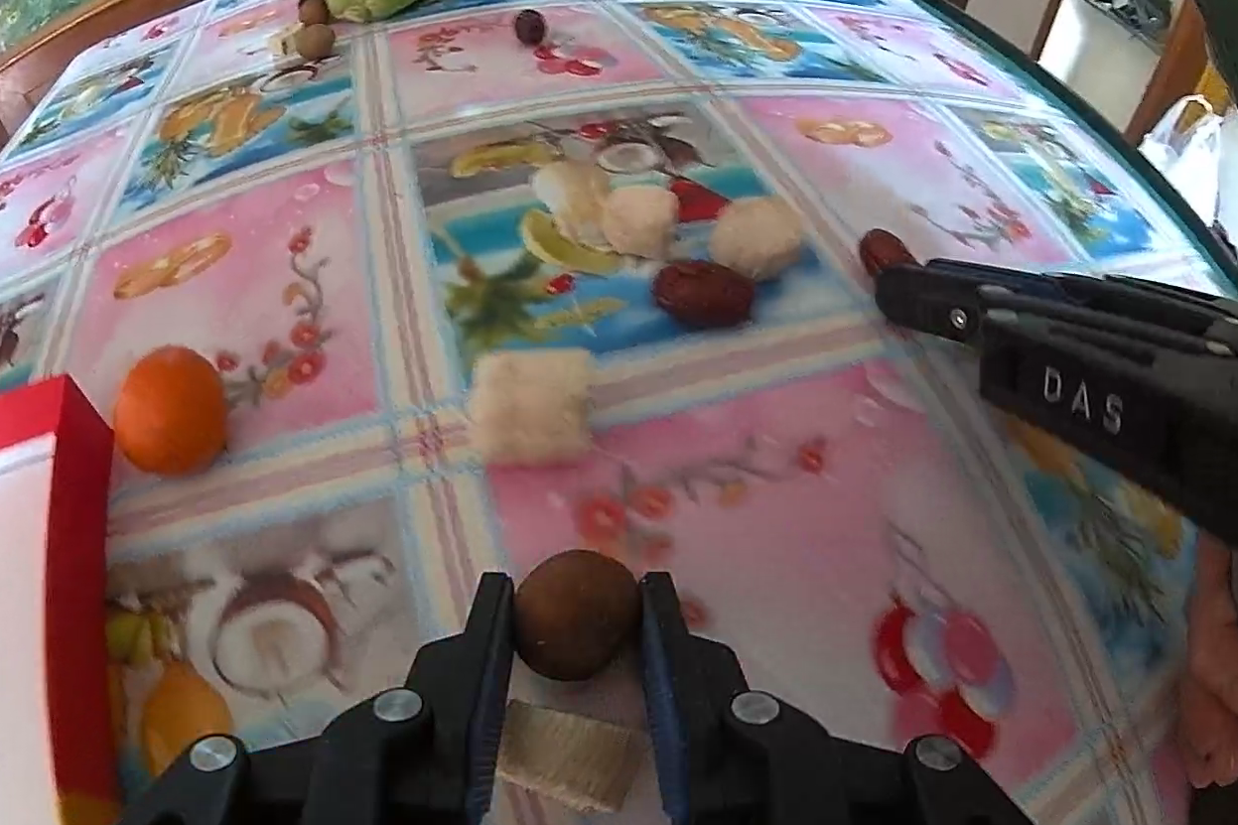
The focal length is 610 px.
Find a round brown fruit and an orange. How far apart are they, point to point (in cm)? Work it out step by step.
Round brown fruit: at (575, 612), depth ≈ 10.6 cm
Orange: at (172, 406), depth ≈ 12.6 cm
Gap across the image ≈ 10.5 cm
Depth gap = 12.6 - 10.6 = 2.0 cm
Total distance = √(gap across the image² + depth gap²) = √(10.5² + 2.0²) = 10.7 cm
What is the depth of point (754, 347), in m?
0.165
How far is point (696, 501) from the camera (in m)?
0.141
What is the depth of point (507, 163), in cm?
21.0
